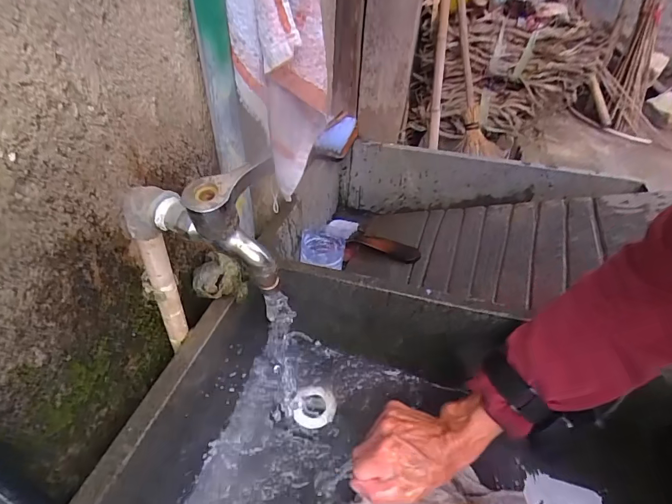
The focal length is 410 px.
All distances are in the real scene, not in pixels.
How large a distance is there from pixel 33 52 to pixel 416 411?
43.6 centimetres

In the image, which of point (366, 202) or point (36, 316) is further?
point (366, 202)

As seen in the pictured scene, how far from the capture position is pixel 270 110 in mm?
450

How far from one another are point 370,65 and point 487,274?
1.592 metres

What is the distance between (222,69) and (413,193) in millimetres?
506

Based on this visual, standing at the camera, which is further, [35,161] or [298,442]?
[298,442]

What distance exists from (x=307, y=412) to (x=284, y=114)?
1.220 feet

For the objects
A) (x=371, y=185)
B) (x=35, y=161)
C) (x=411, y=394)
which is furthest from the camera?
(x=371, y=185)

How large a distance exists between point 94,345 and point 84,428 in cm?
7.3

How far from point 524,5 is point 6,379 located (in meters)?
2.249

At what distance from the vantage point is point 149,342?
0.401 meters

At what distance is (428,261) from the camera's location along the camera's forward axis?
653 millimetres

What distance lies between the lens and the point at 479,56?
1907 mm

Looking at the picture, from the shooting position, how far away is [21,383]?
27.4 cm

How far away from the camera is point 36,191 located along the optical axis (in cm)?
25.2

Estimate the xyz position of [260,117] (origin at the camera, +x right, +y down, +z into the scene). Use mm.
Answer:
(-83, -148, 450)

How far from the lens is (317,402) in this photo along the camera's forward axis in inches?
21.46

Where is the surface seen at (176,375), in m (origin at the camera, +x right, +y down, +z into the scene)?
(-0.152, 0.118, 0.391)

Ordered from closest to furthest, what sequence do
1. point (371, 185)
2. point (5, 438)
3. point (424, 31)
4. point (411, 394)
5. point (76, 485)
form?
point (5, 438), point (76, 485), point (411, 394), point (371, 185), point (424, 31)

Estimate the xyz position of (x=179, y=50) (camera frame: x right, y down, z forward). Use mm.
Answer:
(-134, -173, 350)

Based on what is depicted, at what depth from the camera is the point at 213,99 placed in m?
0.393

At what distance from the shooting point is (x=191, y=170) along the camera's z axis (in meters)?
0.408

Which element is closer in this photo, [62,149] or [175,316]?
[62,149]
